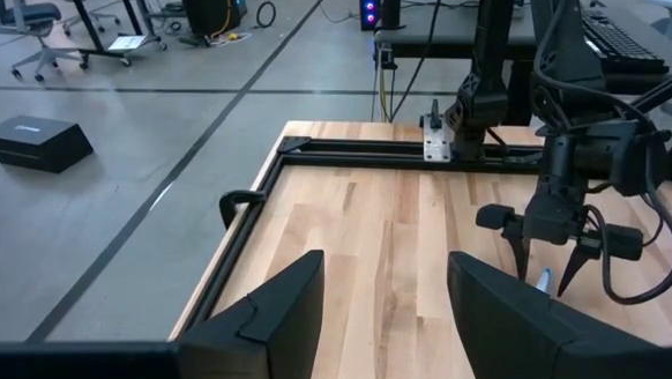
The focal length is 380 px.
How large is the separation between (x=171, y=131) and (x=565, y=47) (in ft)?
8.811

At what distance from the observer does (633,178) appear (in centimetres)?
35.9

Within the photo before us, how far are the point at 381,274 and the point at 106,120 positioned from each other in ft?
9.899

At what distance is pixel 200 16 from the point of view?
3991 mm

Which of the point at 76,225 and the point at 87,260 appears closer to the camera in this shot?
the point at 87,260

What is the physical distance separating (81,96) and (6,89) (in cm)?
80.6

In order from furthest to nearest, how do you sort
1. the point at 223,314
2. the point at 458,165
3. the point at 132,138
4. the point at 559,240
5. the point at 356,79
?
the point at 356,79 > the point at 132,138 > the point at 458,165 > the point at 559,240 > the point at 223,314

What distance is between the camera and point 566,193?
16.73 inches

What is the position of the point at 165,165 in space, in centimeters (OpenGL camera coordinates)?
(-104.7, 14.4, -234.7)

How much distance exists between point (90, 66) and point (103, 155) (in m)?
1.858

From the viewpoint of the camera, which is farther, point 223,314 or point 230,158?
point 230,158

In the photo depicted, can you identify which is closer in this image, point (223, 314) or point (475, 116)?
point (223, 314)

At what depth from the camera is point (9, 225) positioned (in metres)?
2.019

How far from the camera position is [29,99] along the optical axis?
3.260 metres

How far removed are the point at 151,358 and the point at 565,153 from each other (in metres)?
0.480

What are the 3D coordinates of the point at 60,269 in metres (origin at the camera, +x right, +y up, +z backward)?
(-1.263, -0.370, -1.745)

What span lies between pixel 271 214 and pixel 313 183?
106 mm

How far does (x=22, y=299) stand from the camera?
1.626 metres

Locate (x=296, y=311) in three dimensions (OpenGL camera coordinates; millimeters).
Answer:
(-8, -24, -74)

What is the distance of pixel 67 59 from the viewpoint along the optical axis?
395.1 centimetres

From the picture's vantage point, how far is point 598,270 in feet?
1.651

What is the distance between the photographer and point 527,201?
626 millimetres

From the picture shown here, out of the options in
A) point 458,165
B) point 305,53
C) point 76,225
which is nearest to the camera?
point 458,165
